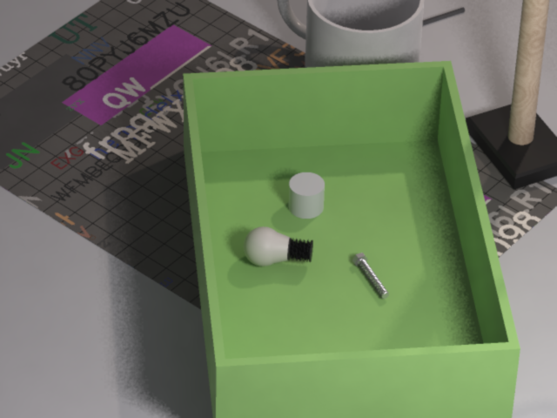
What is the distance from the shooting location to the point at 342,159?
1845 mm

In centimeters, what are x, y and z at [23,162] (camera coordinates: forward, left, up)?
(184.0, 19.2, 3.5)

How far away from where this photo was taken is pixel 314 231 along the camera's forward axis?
1.786 metres

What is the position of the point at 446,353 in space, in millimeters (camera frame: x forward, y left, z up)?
(1597, -110, -95)

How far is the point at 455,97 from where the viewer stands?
178.9 cm

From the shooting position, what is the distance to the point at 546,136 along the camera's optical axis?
185.2 cm

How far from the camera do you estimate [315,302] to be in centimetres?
173.1

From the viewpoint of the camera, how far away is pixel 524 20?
176.8cm

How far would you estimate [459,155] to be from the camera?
5.796 ft

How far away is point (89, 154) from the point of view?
1848 millimetres

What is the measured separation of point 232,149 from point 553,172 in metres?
0.243

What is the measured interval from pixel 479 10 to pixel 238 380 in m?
0.517

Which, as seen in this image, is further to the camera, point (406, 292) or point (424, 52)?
point (424, 52)

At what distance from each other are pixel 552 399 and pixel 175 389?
0.846 feet

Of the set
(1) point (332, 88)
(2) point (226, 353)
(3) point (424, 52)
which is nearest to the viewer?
(2) point (226, 353)

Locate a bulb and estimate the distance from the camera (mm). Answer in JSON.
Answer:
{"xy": [274, 247], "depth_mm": 1740}

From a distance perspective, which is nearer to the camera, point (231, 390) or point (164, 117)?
point (231, 390)

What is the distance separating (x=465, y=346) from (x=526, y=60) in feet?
0.918
